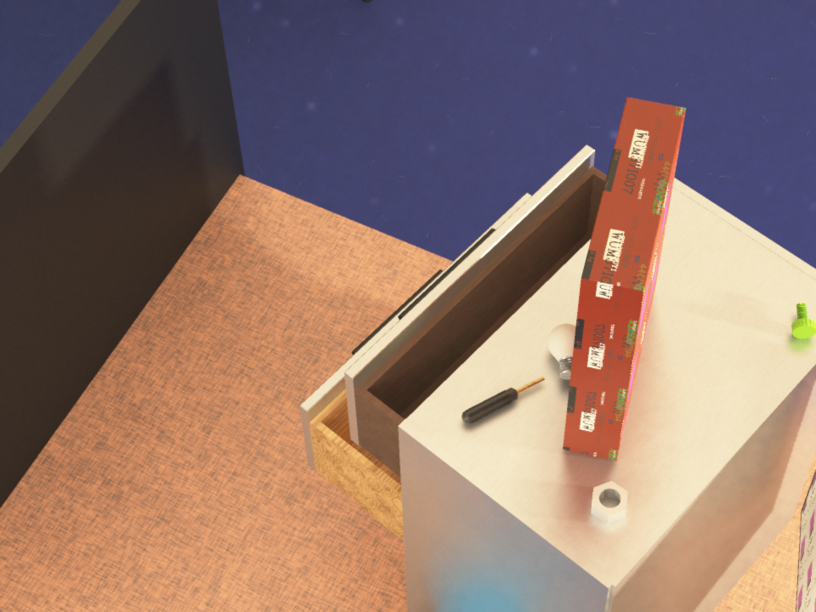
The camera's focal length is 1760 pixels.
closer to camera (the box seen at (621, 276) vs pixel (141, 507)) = the box seen at (621, 276)
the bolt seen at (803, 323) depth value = 1.75 m
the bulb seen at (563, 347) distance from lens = 1.73 m
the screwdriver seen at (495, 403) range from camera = 1.71 m
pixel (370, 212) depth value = 3.42 m
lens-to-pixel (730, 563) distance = 2.02 m
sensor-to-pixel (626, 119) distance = 1.55 m
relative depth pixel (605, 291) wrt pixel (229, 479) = -0.75 m
